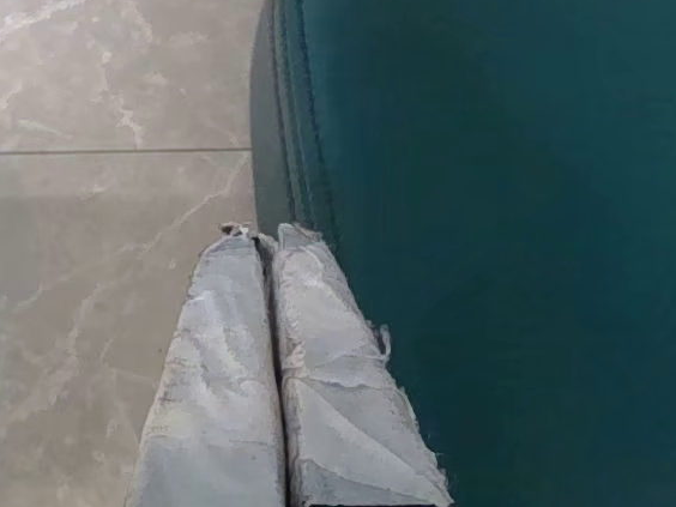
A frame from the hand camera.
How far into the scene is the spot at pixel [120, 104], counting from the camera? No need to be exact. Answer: approx. 102 centimetres
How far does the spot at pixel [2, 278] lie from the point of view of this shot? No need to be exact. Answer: approx. 84 centimetres
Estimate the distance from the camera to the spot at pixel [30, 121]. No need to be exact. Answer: approx. 98 centimetres
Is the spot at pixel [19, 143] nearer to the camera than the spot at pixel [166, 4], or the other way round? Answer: the spot at pixel [19, 143]
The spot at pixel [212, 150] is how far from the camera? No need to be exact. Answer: approx. 101 centimetres
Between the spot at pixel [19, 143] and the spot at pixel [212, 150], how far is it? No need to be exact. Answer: approx. 25 centimetres
